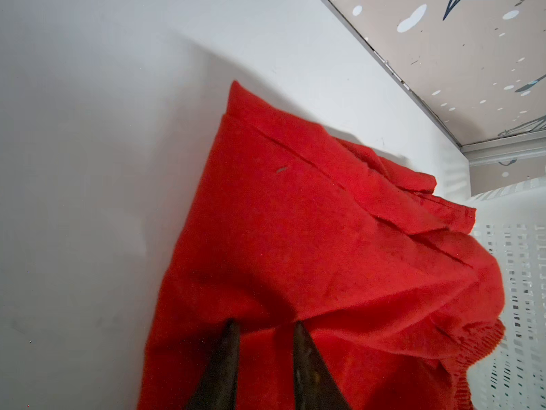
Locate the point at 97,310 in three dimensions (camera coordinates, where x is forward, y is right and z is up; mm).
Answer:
(71, -55, -31)

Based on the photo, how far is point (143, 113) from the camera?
8.2 cm

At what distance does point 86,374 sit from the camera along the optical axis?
0.225 feet

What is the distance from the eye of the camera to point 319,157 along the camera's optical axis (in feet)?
0.42

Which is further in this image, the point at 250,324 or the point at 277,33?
the point at 277,33

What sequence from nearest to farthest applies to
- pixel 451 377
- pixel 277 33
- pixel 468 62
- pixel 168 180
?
pixel 168 180
pixel 277 33
pixel 451 377
pixel 468 62

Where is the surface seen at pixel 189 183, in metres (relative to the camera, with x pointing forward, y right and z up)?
(0.093, -0.034, 0.008)

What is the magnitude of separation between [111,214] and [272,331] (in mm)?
79

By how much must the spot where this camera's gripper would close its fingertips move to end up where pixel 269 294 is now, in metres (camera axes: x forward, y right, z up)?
(0.011, 0.003, 0.011)

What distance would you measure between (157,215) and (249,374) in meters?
0.07

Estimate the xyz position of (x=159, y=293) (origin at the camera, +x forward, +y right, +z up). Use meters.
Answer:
(0.083, -0.042, -0.030)

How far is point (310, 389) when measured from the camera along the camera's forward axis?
65 mm

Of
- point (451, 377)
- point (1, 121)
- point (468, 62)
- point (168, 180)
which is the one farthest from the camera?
point (468, 62)

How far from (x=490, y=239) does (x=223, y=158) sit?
0.37 meters

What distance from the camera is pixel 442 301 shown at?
17.2 centimetres

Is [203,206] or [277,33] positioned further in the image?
[277,33]

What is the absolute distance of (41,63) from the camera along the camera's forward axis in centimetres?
6.4

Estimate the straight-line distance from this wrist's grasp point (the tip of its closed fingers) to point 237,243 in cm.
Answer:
3.6

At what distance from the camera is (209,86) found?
10.1cm

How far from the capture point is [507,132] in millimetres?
491

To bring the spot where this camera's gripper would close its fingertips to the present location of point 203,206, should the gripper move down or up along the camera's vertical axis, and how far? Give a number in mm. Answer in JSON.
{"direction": "up", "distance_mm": 48}

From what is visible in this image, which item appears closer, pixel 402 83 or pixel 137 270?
pixel 137 270

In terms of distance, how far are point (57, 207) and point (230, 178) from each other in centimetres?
5.9

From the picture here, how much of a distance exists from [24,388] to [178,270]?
4.6cm

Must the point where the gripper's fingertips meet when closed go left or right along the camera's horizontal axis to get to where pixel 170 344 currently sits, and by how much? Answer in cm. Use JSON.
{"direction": "left", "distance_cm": 3.3}

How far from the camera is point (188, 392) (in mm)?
82

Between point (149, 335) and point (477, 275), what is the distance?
0.25m
